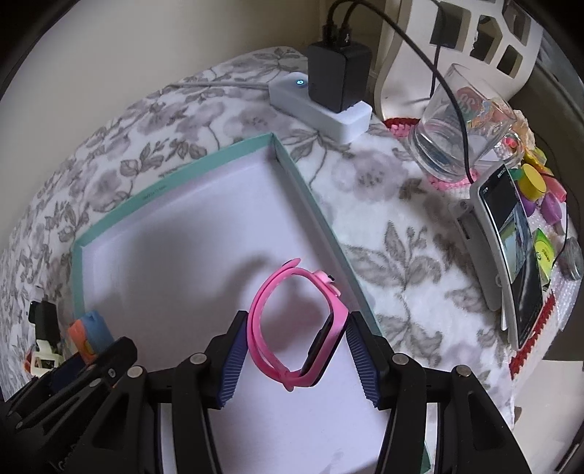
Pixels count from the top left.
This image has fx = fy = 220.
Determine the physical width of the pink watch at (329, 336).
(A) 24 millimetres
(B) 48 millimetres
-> (B)
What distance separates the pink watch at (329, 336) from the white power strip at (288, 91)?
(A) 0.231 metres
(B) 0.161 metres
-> (A)
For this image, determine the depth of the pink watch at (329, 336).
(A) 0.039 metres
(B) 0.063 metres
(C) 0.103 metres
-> (C)
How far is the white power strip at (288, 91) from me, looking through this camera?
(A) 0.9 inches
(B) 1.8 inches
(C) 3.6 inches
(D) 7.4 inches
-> (D)
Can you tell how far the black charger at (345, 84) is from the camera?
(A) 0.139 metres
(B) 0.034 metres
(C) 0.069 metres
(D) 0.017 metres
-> (A)
